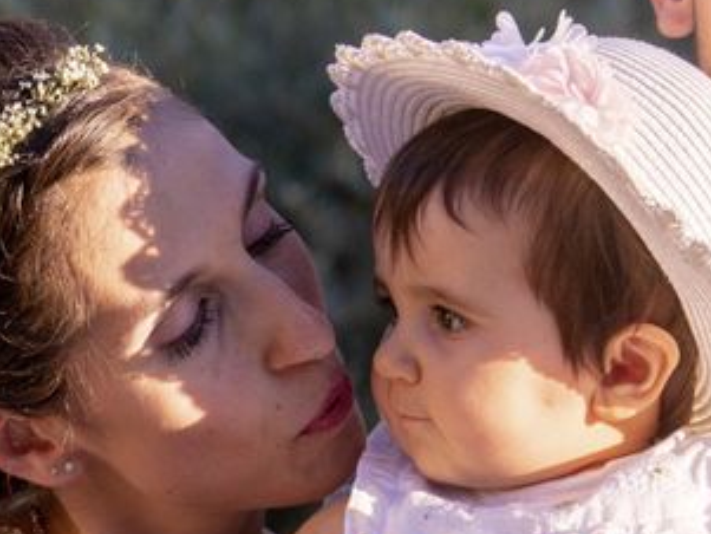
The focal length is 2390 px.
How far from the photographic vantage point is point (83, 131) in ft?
10.4

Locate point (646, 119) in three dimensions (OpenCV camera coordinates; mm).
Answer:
(335, -170, 2750)

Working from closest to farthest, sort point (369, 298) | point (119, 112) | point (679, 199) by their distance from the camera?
point (679, 199), point (119, 112), point (369, 298)

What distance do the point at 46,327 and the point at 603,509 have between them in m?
0.84

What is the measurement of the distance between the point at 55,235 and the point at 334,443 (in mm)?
456

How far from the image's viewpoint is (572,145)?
273cm

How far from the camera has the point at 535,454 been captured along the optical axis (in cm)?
279

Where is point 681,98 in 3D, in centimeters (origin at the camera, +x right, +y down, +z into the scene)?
(38, -20, 280)

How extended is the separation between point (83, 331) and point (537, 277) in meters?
0.71

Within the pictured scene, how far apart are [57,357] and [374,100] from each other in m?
0.56

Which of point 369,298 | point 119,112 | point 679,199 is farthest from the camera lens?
point 369,298

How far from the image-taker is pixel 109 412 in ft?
10.5

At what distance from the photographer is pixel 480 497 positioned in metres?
2.84

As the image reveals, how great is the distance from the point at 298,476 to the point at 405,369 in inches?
16.1

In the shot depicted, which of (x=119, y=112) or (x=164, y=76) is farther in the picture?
(x=164, y=76)

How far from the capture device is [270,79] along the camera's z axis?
806cm

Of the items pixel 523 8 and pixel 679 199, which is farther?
pixel 523 8

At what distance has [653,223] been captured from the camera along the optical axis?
271 cm

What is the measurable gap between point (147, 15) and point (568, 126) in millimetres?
5497

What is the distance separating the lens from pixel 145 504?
10.8 feet

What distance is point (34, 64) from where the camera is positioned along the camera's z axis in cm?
330

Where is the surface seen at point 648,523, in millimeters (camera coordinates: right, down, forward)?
(336, 294, 2724)

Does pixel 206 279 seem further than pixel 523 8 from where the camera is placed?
No
